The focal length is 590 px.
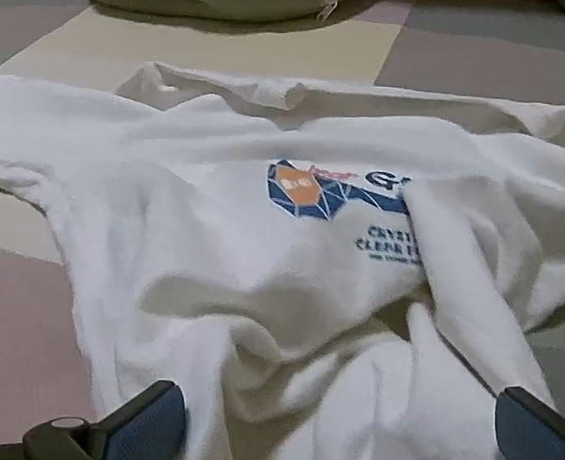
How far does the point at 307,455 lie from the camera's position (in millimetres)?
214

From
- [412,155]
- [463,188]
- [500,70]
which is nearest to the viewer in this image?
[463,188]

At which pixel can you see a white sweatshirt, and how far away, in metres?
(235, 218), 0.229 metres

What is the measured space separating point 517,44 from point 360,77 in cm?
17.3

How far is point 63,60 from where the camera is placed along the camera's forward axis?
0.516 meters

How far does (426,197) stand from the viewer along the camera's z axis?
0.788 feet

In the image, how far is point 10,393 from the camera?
9.84 inches

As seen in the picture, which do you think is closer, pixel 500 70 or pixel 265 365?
pixel 265 365

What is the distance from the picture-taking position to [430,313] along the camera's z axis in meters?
0.227

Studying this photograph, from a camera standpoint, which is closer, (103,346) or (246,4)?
(103,346)

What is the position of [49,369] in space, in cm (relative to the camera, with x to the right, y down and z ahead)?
(-10.9, 6.3, 26.0)

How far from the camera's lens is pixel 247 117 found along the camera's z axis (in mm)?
402

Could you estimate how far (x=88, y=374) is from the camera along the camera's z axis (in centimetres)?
25.6

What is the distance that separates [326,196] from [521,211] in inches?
3.56

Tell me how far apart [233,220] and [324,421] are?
0.270 ft

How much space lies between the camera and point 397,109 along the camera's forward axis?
1.331 ft

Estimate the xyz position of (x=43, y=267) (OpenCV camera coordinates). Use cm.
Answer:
(-13.3, 2.0, 31.4)

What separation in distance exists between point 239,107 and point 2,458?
34.0 centimetres
